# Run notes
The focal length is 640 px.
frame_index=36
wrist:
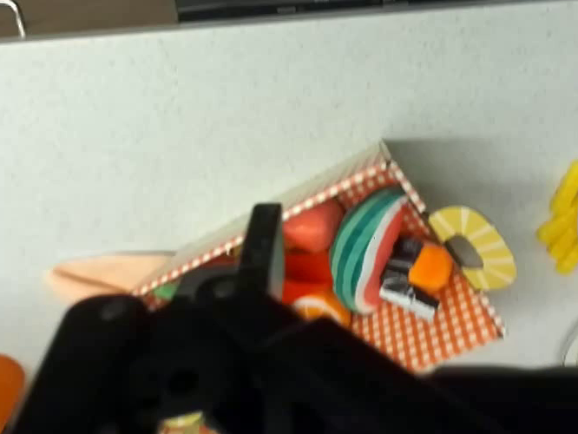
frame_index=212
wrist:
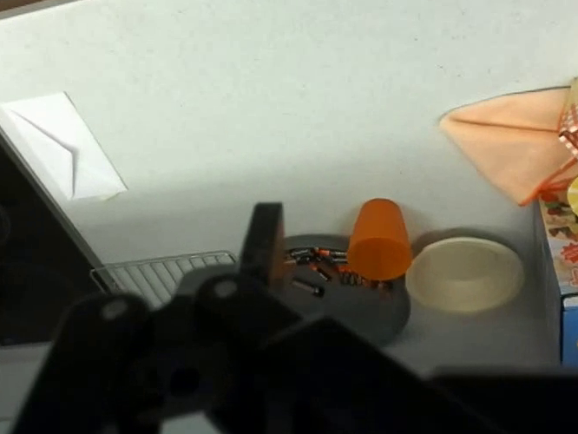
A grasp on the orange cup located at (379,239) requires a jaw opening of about 2.8 inches.
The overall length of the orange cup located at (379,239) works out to 4.0 inches.
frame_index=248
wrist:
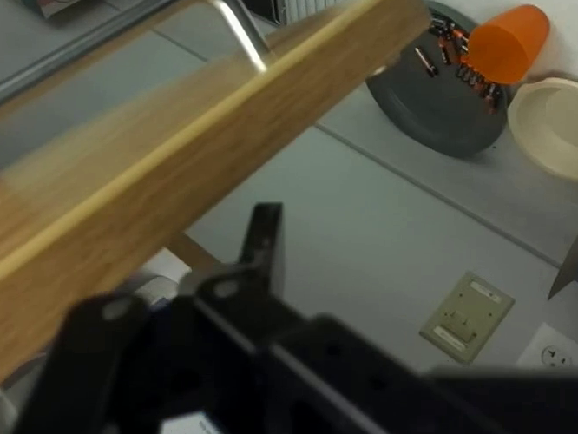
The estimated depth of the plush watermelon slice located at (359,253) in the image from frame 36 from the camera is 20.9 inches.
